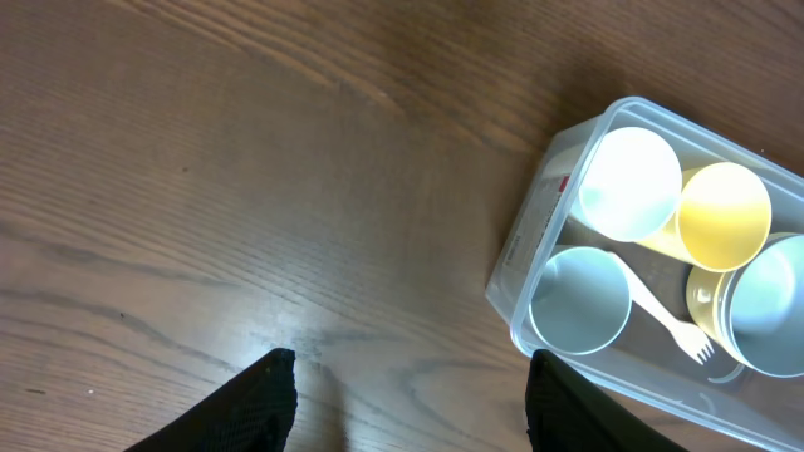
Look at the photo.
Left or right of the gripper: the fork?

right

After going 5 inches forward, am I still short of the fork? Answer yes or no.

yes

